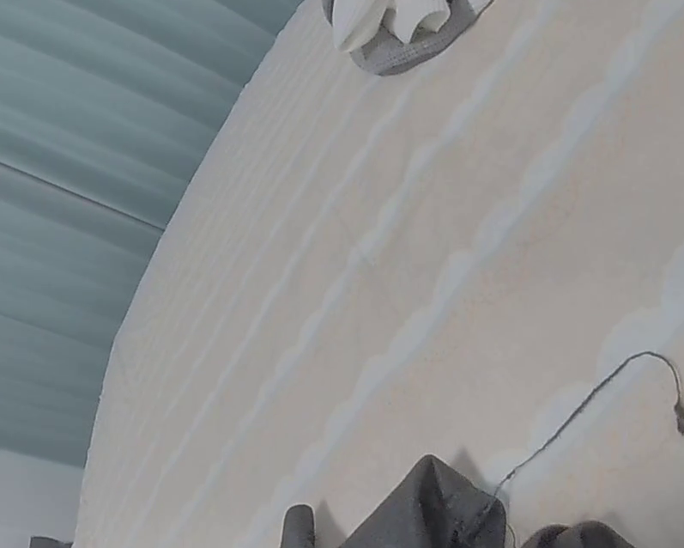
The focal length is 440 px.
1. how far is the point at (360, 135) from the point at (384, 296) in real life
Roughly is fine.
16 cm
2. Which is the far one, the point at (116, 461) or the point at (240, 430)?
the point at (116, 461)
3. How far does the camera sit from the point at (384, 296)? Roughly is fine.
21 cm
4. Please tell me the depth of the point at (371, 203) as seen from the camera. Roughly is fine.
27 cm
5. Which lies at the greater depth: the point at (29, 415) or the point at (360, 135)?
the point at (29, 415)
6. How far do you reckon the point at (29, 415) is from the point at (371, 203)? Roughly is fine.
249 cm
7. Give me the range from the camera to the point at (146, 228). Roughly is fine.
167 cm
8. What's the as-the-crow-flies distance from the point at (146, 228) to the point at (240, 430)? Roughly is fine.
156 cm
